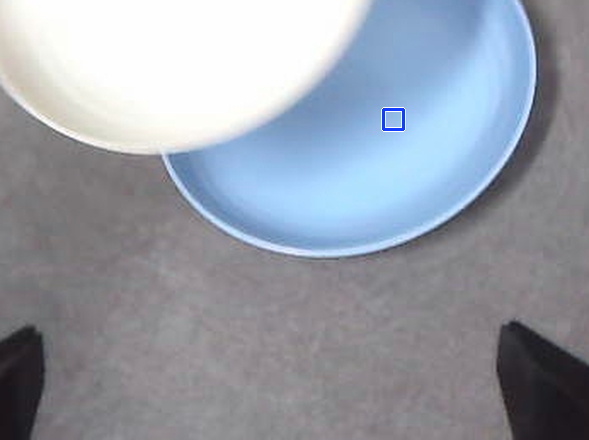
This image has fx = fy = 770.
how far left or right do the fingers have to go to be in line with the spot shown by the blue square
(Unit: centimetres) right 6
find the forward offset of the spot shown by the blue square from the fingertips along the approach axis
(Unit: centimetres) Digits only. 28
